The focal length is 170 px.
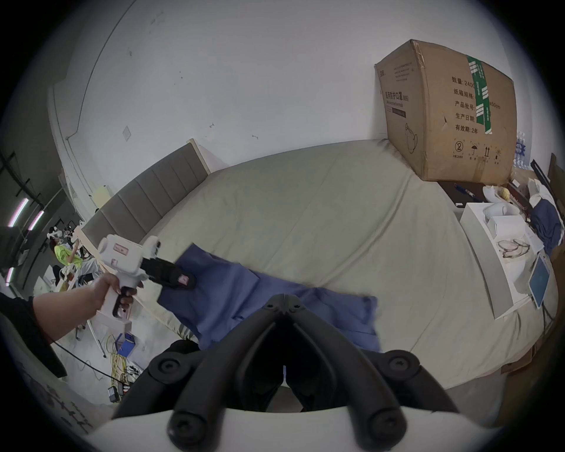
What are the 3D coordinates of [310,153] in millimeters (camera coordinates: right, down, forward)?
(172, -439, 936)

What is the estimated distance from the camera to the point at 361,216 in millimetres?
416

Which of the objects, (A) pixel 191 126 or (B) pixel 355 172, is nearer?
(B) pixel 355 172

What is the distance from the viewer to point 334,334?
6.3 centimetres

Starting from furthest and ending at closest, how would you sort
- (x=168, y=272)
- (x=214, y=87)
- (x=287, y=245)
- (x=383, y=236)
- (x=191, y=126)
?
(x=191, y=126)
(x=214, y=87)
(x=287, y=245)
(x=383, y=236)
(x=168, y=272)

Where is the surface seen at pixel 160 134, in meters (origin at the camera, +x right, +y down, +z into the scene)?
(-1.268, -0.950, 1.267)

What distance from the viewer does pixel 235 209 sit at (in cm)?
66.7

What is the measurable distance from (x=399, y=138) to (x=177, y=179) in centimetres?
149.1

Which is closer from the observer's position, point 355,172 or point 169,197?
point 355,172

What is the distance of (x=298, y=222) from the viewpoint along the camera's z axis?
48.1 cm

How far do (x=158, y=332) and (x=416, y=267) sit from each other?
1438mm

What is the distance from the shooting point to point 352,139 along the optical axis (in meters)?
0.949

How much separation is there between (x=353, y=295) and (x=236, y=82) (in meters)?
1.348

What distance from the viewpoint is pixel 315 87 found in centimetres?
78.6

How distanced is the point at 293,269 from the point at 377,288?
0.181m

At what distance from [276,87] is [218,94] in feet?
1.489

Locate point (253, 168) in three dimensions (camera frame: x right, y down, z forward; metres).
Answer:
(-0.185, -0.378, 1.038)

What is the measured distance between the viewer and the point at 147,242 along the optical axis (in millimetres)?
285

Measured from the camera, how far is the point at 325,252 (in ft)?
1.207

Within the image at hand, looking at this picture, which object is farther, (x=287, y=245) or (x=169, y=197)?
(x=169, y=197)

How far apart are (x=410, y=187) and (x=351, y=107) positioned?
2.333 feet

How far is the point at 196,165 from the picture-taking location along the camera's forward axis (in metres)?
1.298

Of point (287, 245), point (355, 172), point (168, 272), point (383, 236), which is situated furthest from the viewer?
point (355, 172)
